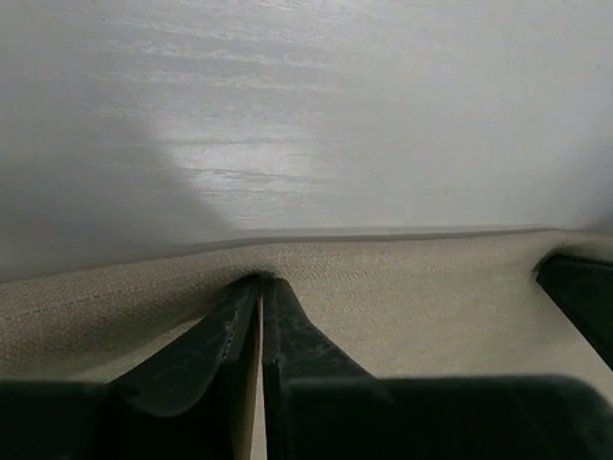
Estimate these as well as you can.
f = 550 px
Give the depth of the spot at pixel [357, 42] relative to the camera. It's about 129 millimetres away.
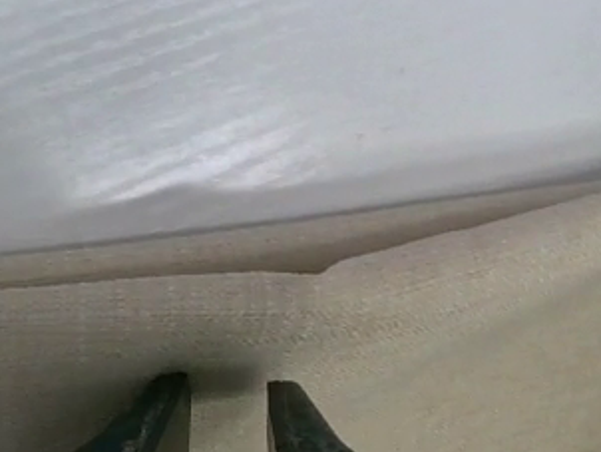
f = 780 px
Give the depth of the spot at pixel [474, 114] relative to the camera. It's about 186 millimetres away.
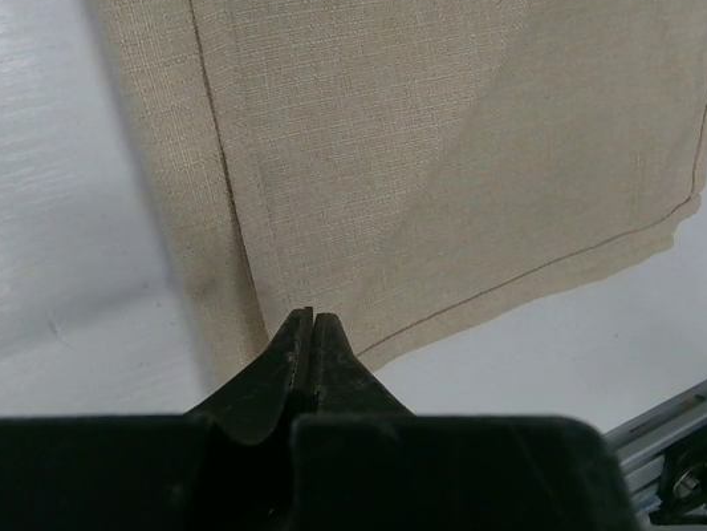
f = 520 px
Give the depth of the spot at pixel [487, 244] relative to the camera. It's about 225 millimetres away.
